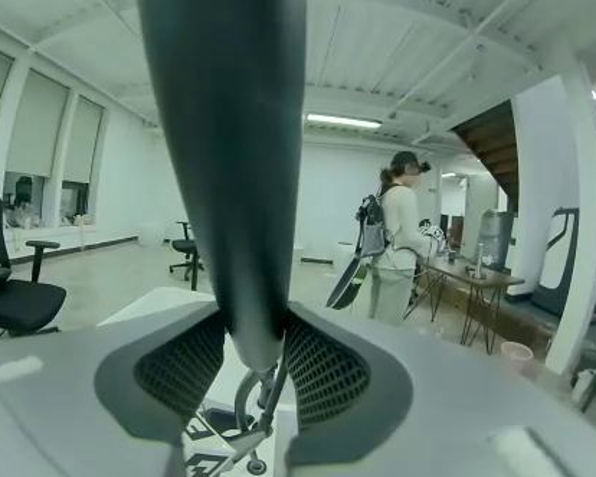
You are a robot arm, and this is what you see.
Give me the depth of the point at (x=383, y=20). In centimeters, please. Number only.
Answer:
135.7
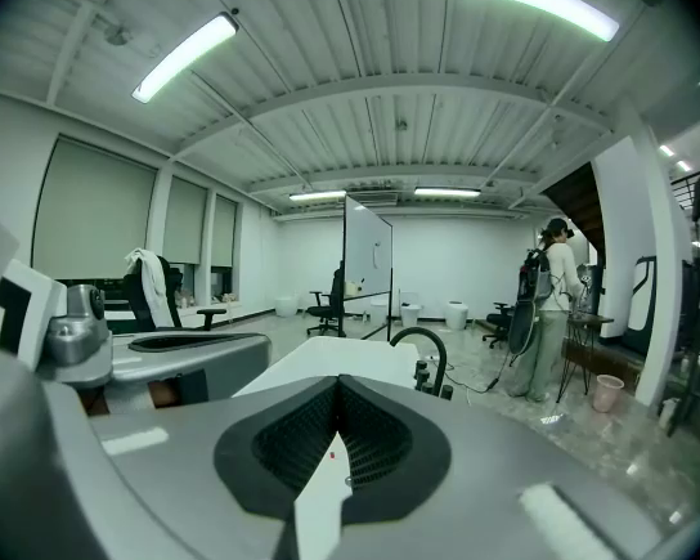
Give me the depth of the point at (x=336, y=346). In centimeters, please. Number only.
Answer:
133.7
